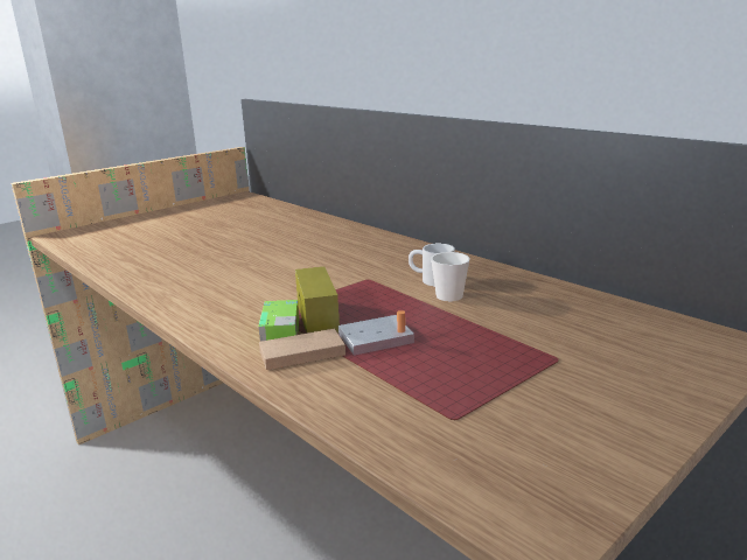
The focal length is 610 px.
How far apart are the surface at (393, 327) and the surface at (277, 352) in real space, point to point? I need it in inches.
8.6 inches

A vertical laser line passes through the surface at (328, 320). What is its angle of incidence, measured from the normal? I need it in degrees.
90 deg

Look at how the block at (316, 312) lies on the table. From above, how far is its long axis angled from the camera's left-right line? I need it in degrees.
77 deg

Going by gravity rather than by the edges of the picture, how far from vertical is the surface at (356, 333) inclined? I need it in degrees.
90 deg

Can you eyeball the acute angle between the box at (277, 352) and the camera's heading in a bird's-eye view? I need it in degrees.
72 deg

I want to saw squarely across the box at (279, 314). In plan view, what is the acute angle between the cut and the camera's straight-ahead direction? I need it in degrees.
86 deg

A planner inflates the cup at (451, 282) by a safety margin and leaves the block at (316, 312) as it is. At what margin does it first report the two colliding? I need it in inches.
8.5 inches

